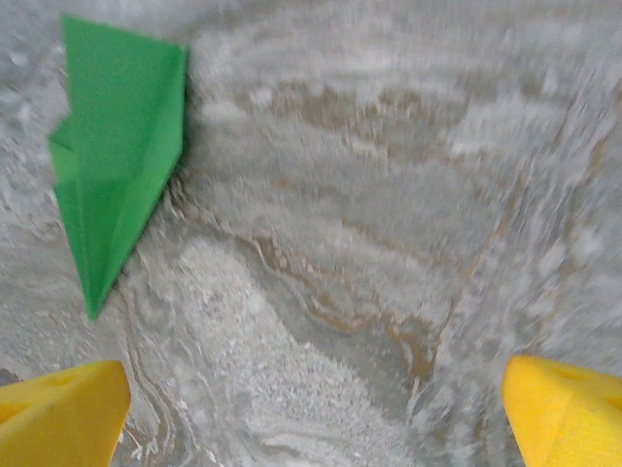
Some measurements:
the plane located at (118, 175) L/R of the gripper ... left
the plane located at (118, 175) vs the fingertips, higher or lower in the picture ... higher
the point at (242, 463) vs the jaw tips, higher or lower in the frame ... lower
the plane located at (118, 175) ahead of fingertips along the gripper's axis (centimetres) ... 18.7
